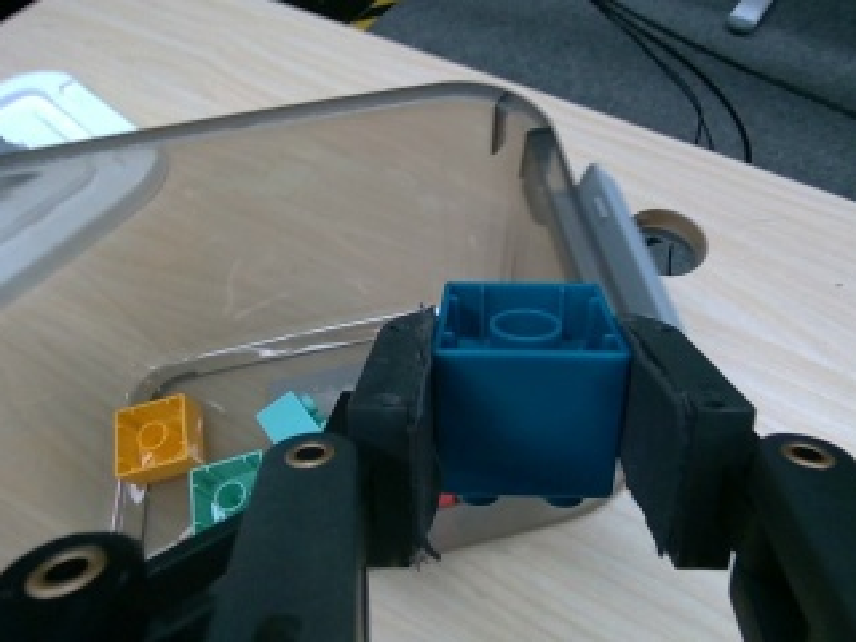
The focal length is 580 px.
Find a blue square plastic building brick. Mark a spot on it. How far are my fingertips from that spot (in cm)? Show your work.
Where the fingertips would meet: at (521, 354), depth ≈ 11.2 cm
Blue square plastic building brick: at (552, 410), depth ≈ 8.7 cm
Ahead = object depth - fingertip depth = 8.7 - 11.2 = -2.5 cm
Right of the fingertips ≈ 0.3 cm
Down from the fingertips ≈ 0.7 cm
Distance = √(ahead² + right² + down²) = √((-2.5)² + 0.3² + 0.7²) = 2.6 cm
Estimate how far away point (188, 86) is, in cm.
42.4
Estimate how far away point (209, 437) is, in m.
0.285
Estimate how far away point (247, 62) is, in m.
0.437
